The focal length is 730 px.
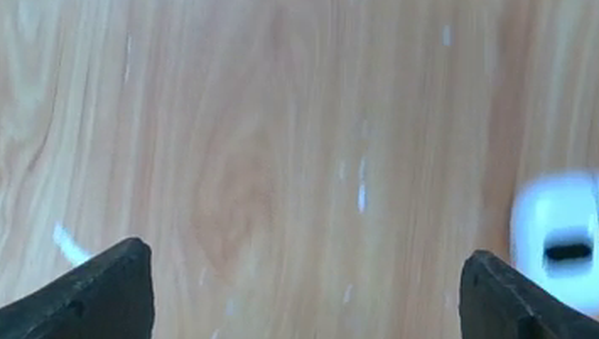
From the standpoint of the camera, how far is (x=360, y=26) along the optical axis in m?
0.28

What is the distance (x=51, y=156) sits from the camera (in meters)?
0.27

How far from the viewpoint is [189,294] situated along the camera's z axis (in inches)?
11.02

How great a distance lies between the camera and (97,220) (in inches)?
10.89

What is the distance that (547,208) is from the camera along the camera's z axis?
0.26 m

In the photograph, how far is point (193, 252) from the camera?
279 millimetres

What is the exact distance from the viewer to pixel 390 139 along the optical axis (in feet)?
0.92

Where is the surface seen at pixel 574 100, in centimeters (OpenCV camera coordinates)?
(10.9, -2.7, 28.2)

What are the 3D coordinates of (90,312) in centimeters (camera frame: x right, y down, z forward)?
(-3.2, 2.2, 11.3)

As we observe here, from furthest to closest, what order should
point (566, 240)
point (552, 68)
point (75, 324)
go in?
point (552, 68) > point (566, 240) > point (75, 324)

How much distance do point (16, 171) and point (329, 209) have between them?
0.12 meters

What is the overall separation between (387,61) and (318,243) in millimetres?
75

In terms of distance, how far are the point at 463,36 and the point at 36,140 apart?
16.6 centimetres

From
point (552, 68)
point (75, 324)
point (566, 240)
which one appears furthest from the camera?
point (552, 68)

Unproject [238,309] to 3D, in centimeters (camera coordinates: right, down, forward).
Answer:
(-2.3, 5.4, 28.1)

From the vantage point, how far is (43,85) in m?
0.27

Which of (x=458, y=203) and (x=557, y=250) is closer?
(x=557, y=250)

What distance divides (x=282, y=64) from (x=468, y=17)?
0.07m

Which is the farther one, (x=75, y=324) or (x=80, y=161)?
(x=80, y=161)

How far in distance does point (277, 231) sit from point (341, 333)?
47 mm

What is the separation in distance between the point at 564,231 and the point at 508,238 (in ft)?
0.09

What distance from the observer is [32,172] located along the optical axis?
27.5cm
